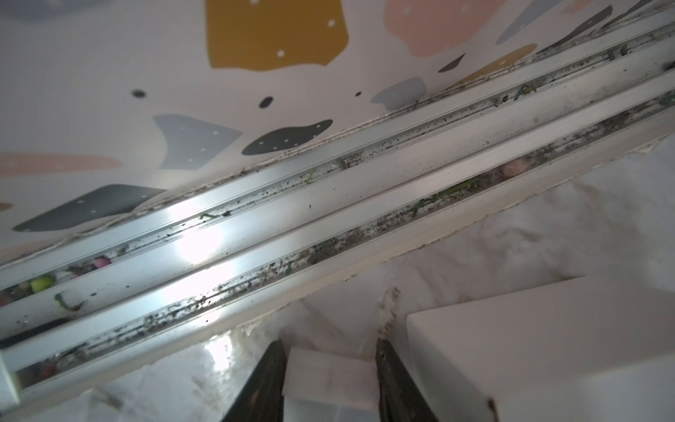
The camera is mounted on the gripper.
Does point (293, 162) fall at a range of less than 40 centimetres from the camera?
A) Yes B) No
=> A)
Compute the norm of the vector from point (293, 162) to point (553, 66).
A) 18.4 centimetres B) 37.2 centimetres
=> A)
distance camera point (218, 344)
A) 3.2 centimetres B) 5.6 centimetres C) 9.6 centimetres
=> C)
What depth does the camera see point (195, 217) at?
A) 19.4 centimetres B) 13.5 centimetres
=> B)
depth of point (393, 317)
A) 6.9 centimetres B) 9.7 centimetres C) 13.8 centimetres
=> B)
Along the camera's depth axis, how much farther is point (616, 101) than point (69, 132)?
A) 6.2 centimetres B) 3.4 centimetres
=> A)
